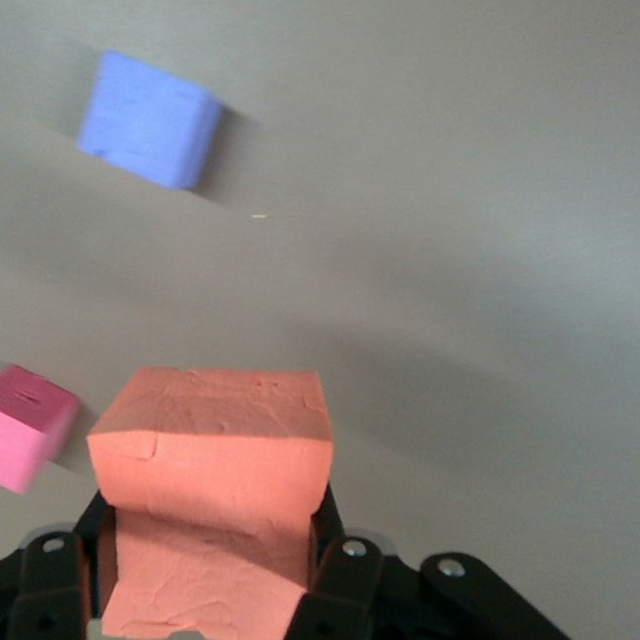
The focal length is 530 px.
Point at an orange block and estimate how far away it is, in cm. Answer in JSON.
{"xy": [211, 458], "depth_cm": 12.8}
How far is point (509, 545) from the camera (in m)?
0.421
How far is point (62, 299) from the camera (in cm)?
40.0
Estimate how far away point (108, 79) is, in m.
0.293
